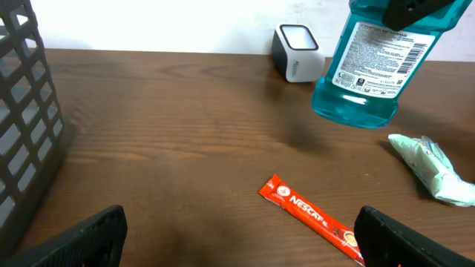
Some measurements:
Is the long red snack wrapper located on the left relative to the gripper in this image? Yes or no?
no
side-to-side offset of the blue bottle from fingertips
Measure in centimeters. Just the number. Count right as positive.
11.3
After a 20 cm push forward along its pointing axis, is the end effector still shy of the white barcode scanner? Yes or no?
yes
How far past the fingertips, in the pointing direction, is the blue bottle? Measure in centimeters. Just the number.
12.9
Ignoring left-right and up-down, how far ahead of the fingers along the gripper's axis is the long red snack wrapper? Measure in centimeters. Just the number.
15.2
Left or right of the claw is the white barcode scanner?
right
